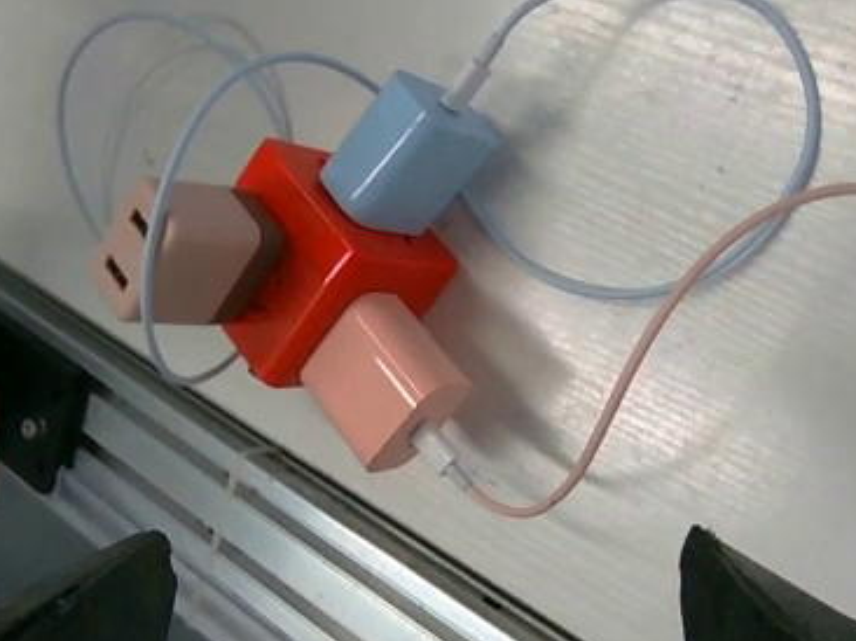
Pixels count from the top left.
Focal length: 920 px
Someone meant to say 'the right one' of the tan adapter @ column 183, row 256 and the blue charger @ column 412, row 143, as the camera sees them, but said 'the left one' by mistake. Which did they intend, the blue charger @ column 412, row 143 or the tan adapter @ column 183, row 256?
The blue charger.
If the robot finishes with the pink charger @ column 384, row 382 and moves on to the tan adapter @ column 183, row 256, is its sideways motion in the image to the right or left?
Left.
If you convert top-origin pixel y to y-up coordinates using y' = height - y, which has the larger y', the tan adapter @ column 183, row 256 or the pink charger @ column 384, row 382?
The tan adapter.
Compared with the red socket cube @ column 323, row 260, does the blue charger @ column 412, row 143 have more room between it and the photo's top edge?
No.
